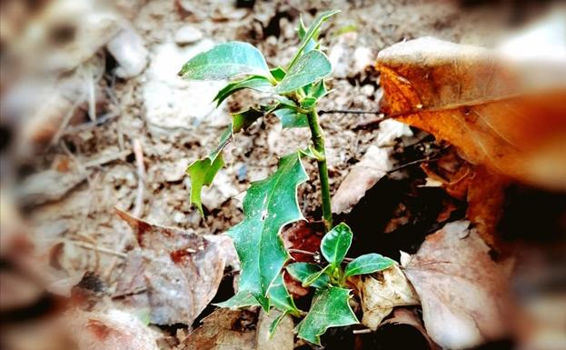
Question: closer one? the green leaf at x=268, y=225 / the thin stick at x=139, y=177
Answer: The closer one is the green leaf.

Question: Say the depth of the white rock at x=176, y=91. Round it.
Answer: 0.34 m, roughly.

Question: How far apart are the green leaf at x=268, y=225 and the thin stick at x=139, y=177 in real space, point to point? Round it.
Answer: approx 0.12 m

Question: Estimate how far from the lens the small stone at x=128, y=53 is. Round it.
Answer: Roughly 0.35 m.

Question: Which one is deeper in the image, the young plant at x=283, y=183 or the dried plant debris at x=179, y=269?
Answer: Probably the dried plant debris.

